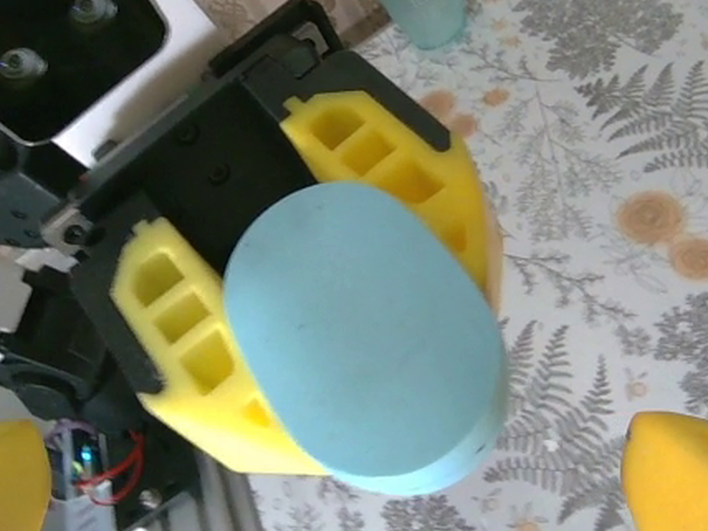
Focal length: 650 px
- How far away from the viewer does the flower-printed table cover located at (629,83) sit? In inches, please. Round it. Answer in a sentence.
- The distance from the camera to the flower-printed table cover located at (629,83) is 19 in.
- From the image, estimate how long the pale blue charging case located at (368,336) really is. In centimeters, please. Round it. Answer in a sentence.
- The longest measurement of the pale blue charging case located at (368,336) is around 6 cm.
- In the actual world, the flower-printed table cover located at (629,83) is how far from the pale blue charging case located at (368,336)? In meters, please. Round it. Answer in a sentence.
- distance from the flower-printed table cover located at (629,83) to the pale blue charging case located at (368,336) is roughly 0.46 m
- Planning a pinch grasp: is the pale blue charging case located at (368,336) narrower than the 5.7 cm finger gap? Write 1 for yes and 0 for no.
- 1
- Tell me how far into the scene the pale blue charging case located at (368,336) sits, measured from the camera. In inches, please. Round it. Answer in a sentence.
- The camera sees the pale blue charging case located at (368,336) at a depth of 4 in.
